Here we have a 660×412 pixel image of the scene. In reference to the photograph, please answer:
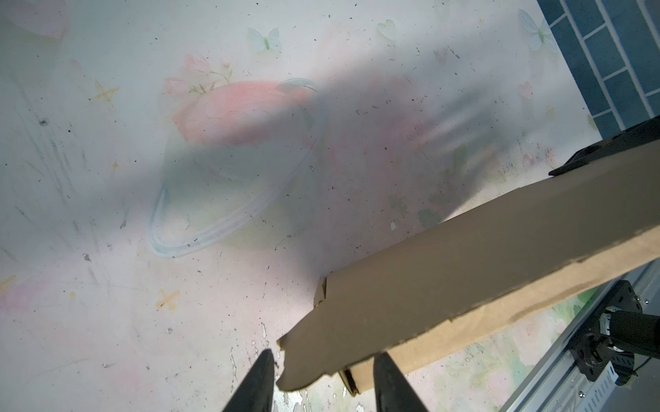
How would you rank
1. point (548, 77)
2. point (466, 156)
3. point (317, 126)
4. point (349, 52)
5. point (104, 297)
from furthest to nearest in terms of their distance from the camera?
point (548, 77)
point (466, 156)
point (349, 52)
point (317, 126)
point (104, 297)

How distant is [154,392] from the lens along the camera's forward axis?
23.8 centimetres

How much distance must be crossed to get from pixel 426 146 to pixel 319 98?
0.181 metres

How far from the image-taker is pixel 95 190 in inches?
9.55

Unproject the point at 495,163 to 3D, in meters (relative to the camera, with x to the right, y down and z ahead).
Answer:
(0.303, -0.100, 0.401)

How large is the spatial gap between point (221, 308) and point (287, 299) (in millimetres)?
74

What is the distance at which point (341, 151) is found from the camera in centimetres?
32.4

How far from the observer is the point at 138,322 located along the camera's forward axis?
0.789ft

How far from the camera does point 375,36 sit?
1.186 feet

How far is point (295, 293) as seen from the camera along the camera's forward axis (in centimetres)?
28.6

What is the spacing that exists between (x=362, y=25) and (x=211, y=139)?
284 millimetres

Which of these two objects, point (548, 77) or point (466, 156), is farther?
point (548, 77)

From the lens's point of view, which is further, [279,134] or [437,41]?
[437,41]

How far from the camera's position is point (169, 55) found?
0.276m

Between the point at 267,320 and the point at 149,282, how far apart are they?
13.3 centimetres

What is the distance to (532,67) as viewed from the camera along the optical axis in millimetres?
457

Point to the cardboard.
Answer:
(464, 267)

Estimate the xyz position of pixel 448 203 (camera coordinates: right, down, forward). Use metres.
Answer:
(0.200, -0.031, 0.363)
